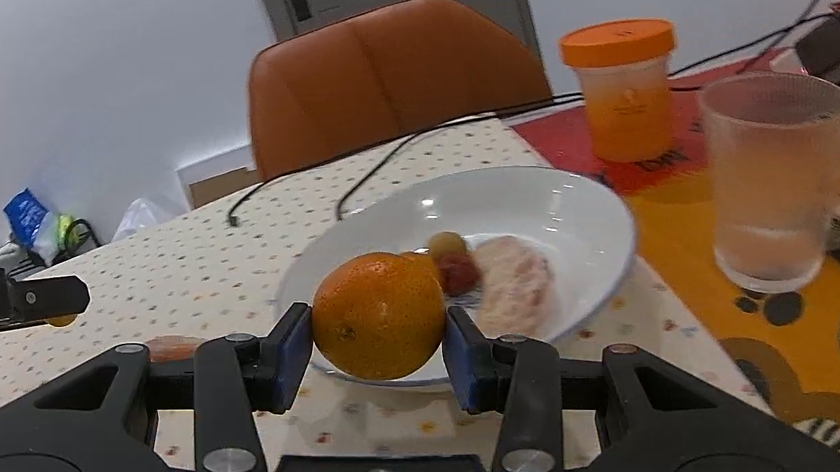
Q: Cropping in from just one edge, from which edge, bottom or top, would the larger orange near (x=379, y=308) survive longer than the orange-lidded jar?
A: top
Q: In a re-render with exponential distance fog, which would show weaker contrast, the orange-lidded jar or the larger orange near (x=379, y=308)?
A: the orange-lidded jar
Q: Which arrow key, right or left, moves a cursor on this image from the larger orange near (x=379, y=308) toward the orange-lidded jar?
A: right
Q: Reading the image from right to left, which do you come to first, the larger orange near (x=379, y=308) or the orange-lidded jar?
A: the orange-lidded jar
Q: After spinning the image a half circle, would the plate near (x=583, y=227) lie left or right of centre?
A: left
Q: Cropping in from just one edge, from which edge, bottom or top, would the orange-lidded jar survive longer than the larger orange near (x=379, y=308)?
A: bottom
